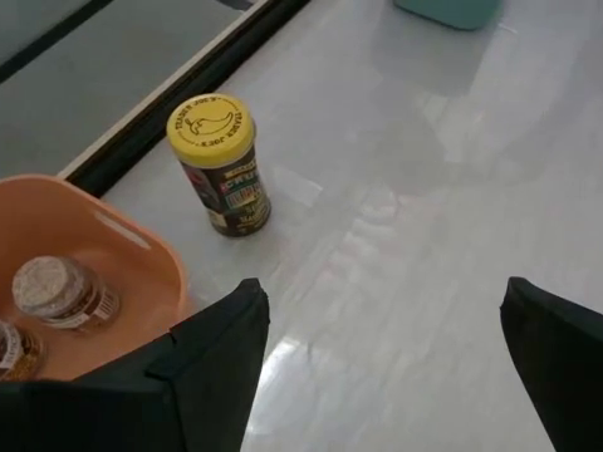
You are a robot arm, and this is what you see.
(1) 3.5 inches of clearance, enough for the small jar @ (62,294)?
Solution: Yes.
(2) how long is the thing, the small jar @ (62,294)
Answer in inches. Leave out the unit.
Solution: 2.5
